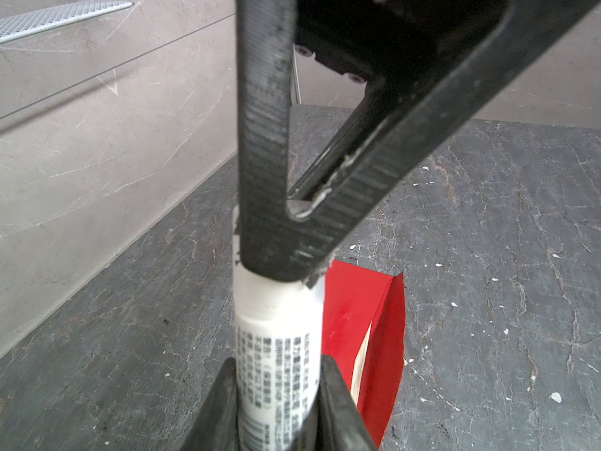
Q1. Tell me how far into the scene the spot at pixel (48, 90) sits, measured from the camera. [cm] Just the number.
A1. 33.6

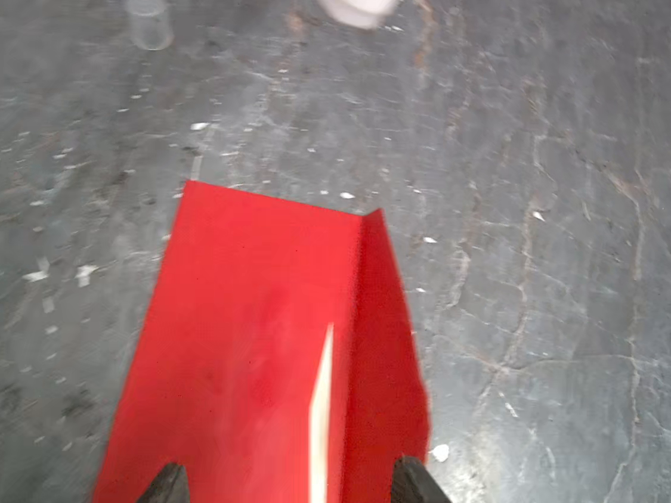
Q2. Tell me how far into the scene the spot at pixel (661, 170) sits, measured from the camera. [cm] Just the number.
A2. 31.9

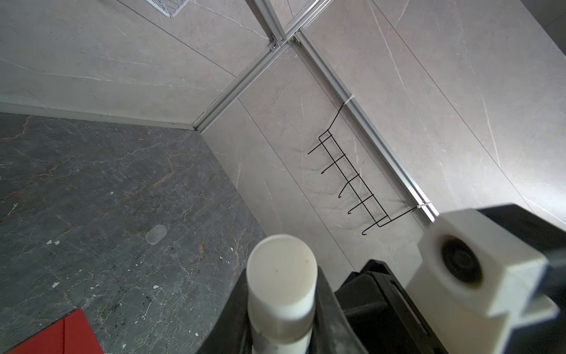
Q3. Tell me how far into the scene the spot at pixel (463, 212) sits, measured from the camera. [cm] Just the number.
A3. 9.5

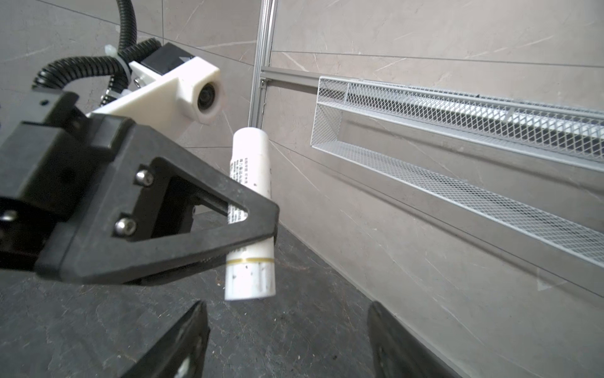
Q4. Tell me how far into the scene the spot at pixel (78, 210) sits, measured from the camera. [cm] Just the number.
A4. 8.4

